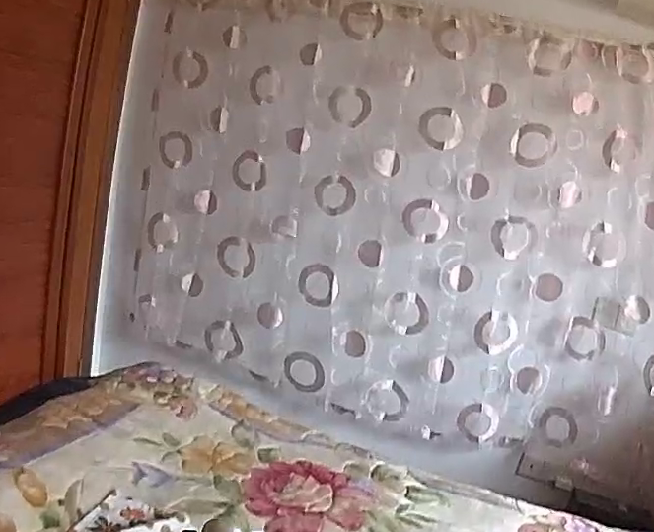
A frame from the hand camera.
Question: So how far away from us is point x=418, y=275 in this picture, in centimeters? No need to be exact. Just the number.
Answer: 209

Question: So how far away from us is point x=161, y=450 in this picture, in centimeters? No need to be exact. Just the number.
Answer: 119

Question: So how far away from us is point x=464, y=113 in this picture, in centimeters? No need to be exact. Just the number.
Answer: 201

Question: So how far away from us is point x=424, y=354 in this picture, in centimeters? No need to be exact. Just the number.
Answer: 210

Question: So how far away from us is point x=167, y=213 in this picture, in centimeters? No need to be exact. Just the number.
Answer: 231

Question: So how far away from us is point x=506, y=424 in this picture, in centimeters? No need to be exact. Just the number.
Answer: 204

